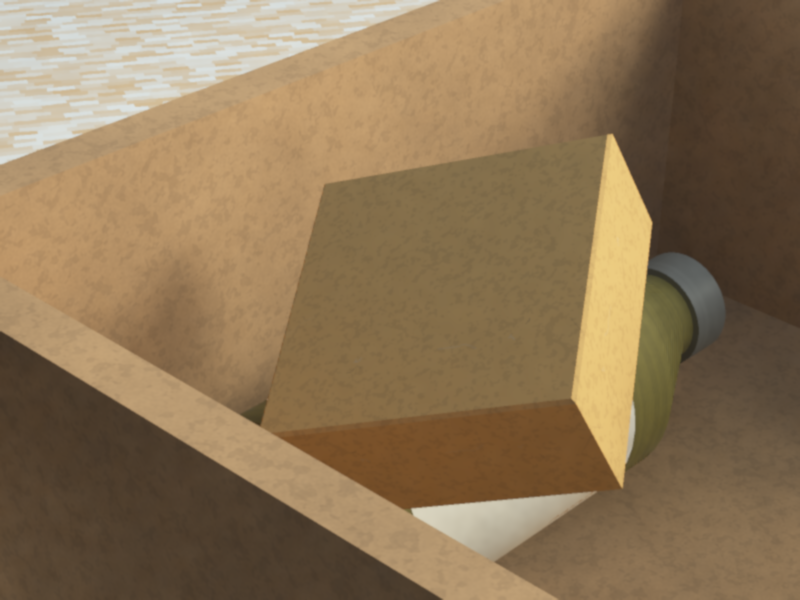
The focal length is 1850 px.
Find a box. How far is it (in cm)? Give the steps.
Pixel: (470, 327)
Edge pixels: (282, 342), (641, 309)
Size in pixels = sqrt((641 - 282)^2 + (342 - 309)^2) = 361 px
True size ≈ 7.8 cm
Distance = focal length * true size / size in pixels = 1850 * 7.8 / 361 = 40.0 cm
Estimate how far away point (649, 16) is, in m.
0.561
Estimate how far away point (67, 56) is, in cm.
232.3
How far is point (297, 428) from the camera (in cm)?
38.2
